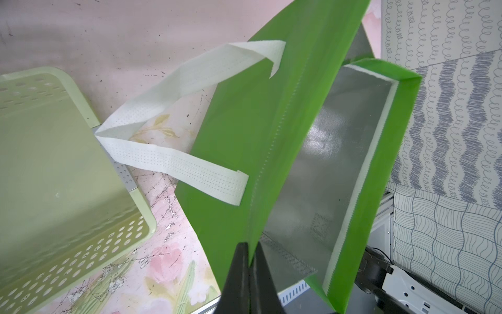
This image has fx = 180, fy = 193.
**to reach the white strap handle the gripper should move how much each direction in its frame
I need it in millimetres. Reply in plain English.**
Roughly 18 millimetres to the left, 18 millimetres up and 42 millimetres forward.

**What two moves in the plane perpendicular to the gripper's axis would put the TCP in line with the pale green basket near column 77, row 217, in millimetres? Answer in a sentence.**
Aligning the claw with the pale green basket near column 77, row 217 in the end effector's frame takes 257 millimetres to the left and 112 millimetres down.

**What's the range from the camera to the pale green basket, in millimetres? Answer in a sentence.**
I'd estimate 264 millimetres.

